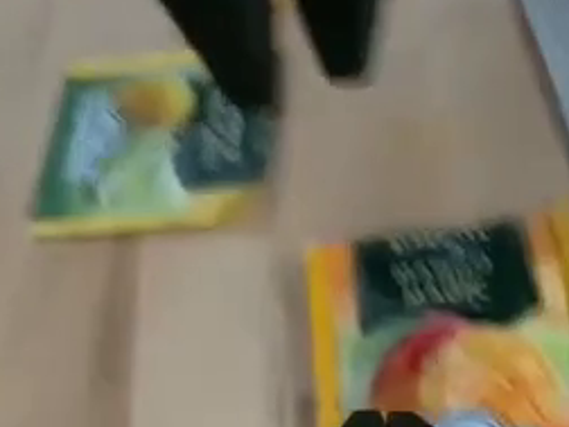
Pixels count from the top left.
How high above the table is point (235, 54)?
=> about 0.064 m
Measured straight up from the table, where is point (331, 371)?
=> about 0.000 m
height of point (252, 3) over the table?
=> about 0.072 m
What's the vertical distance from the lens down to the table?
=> about 0.163 m
